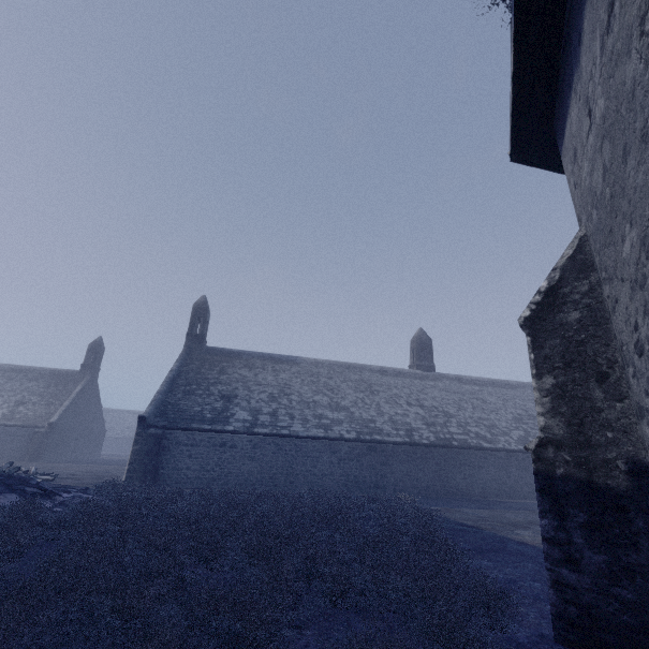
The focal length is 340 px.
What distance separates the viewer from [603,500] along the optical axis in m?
4.09

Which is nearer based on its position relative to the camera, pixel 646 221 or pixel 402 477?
pixel 646 221

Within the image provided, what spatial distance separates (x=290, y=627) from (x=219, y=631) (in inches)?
36.1

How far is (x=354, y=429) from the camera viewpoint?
67.3ft

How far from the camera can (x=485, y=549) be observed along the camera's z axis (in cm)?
843

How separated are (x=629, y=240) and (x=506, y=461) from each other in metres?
22.2

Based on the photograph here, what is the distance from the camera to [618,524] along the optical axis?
12.9 ft

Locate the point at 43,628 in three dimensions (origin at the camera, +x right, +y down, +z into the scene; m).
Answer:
(-2.56, 2.76, 3.07)

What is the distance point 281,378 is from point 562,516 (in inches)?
809

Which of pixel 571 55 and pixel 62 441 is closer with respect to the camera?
pixel 571 55

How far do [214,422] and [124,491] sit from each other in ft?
21.5

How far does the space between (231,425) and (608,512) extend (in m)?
17.2

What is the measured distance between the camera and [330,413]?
2147cm

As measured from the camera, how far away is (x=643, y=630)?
3.59 metres

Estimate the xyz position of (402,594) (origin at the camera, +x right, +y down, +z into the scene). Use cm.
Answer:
(104, 361, 462)

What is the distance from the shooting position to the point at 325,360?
91.3 feet

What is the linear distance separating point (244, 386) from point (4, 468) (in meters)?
11.9

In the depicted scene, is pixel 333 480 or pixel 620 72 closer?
pixel 620 72

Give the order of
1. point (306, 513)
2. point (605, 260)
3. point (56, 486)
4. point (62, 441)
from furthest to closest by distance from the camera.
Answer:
1. point (62, 441)
2. point (56, 486)
3. point (306, 513)
4. point (605, 260)

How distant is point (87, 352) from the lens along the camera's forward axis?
1481 inches

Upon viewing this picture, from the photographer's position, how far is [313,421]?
67.1ft

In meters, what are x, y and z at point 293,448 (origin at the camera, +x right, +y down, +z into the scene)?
(-1.76, 6.88, 18.93)

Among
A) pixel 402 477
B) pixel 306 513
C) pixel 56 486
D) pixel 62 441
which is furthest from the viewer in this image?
pixel 62 441
